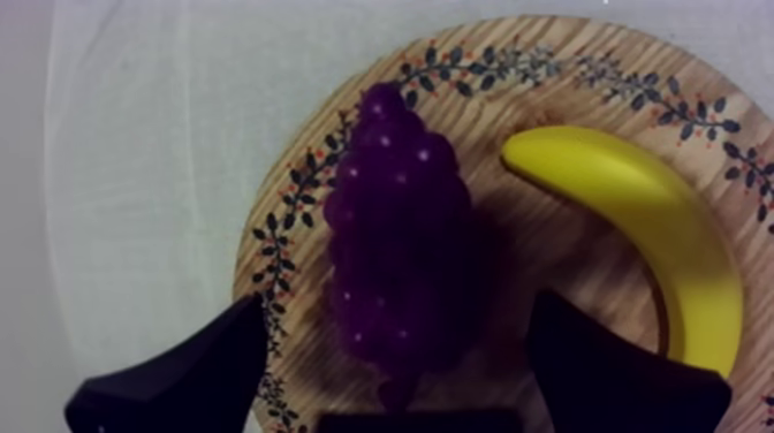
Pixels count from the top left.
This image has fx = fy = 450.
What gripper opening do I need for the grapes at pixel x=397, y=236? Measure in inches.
Side to side, the width of the grapes at pixel x=397, y=236 is about 2.2 inches.
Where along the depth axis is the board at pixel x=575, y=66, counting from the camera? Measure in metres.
From the lens, the board at pixel x=575, y=66 is about 0.170 metres away.
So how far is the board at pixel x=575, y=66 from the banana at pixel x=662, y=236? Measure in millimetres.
A straight line from the board at pixel x=575, y=66 to the banana at pixel x=662, y=236 would be 80 millimetres long.
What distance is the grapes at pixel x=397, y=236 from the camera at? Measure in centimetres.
In this image, the depth of the grapes at pixel x=397, y=236 is roughly 16.4 centimetres.
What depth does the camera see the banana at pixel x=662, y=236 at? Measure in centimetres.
Measured from the camera, the banana at pixel x=662, y=236 is 14.2 centimetres away.
